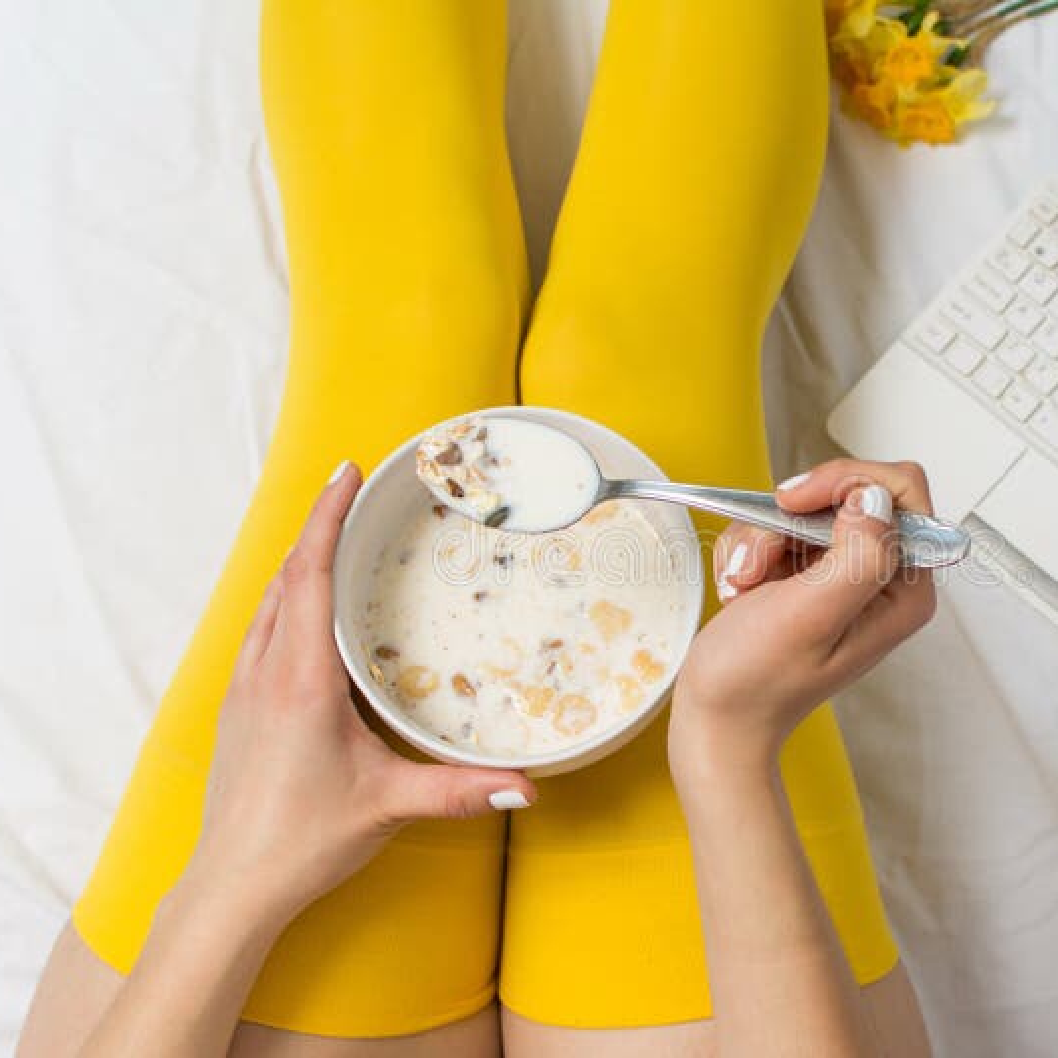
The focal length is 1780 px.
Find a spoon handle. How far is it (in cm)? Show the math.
Location: (807, 529)
Opposite edges: (605, 486), (965, 549)
Apparent span = √((965 - 605)² + (549 - 486)²) = 365 px
Actual span ≈ 12.2 cm
Depth = focal length × actual span / apparent span = 1780 × 12.2 / 365 = 59.5 cm
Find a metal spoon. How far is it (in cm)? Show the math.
Location: (575, 484)
Opposite edges: (417, 456), (967, 547)
Apparent span = √((967 - 417)² + (547 - 456)²) = 557 px
Actual span ≈ 19.5 cm
Depth = focal length × actual span / apparent span = 1780 × 19.5 / 557 = 62.3 cm
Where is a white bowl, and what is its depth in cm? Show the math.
Location: (411, 498)
Opposite edges: (335, 597), (700, 573)
Apparent span = √((700 - 335)² + (597 - 573)²) = 366 px
Actual span ≈ 13.1 cm
Depth = focal length × actual span / apparent span = 1780 × 13.1 / 366 = 63.7 cm
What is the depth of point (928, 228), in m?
0.86
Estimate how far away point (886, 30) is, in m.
0.84
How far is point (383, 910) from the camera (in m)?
0.66
